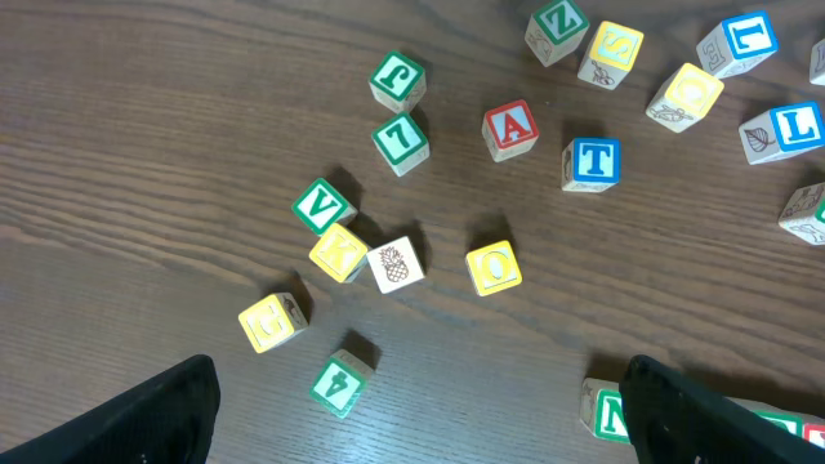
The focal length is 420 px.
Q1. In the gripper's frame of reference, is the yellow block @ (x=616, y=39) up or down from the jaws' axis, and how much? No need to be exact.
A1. 66 mm up

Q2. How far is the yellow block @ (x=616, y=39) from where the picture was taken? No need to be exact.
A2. 286 mm

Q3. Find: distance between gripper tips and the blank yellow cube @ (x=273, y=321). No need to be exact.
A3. 209 mm

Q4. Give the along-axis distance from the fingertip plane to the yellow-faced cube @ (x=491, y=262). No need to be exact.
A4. 168 mm

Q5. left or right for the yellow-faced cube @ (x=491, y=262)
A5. right

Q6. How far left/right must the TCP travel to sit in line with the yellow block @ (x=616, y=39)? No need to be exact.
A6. 139 mm right

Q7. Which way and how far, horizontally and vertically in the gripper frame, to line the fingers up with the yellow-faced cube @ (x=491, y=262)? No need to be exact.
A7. 50 mm right, 66 mm down

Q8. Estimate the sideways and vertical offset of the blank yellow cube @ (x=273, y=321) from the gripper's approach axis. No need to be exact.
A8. 95 mm left, 105 mm down

